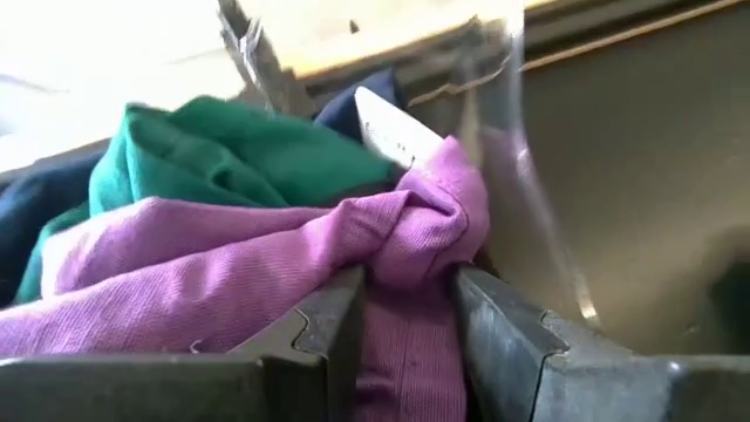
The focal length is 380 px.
How far should the fingers shift up or down, in the wrist frame, to be in line with the purple towel at [236, 258]? 14 mm up
My fingers vs the purple towel at [236, 258]: how far apart, left to right? 45 mm left
